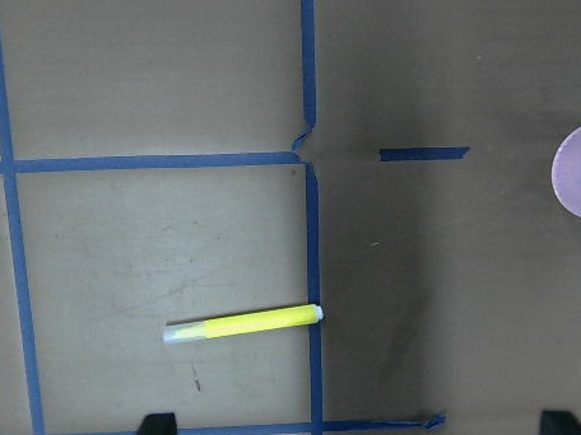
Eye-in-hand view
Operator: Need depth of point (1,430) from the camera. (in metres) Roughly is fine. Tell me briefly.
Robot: Seen from the camera, point (1,430) lies at a depth of 0.52 m.
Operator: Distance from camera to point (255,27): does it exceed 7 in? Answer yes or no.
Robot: Yes.
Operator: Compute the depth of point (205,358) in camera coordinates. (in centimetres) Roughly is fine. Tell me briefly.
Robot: The depth of point (205,358) is 51 cm.
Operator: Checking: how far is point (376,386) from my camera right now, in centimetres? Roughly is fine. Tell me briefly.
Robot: Point (376,386) lies at roughly 51 cm from the camera.
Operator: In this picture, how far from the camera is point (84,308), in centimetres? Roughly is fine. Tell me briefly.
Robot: Seen from the camera, point (84,308) lies at a depth of 50 cm.
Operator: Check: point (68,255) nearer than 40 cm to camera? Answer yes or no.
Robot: No.
